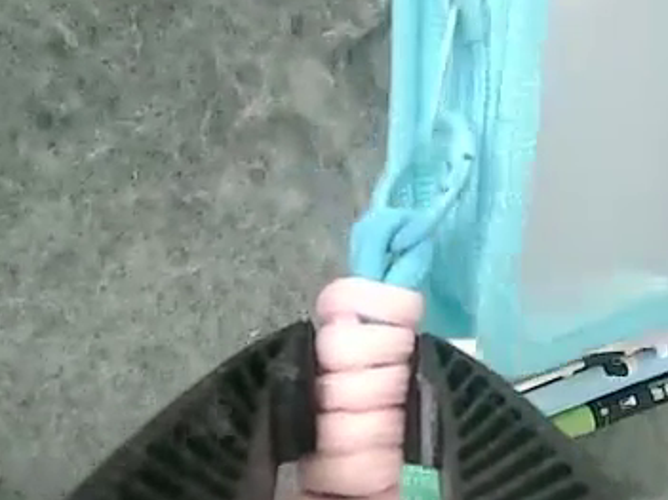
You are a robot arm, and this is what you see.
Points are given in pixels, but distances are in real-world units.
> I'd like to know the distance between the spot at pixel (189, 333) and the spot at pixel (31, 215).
6.0 centimetres
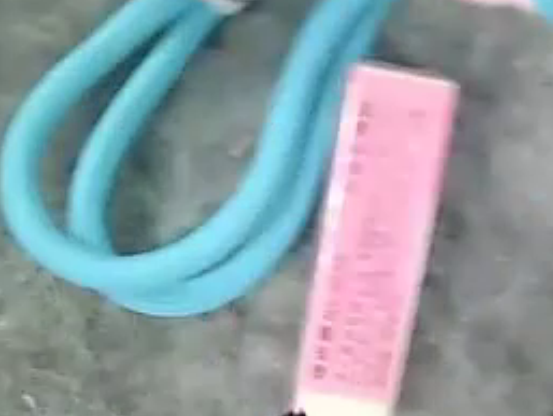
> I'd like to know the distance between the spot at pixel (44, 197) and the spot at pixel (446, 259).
7.0 centimetres
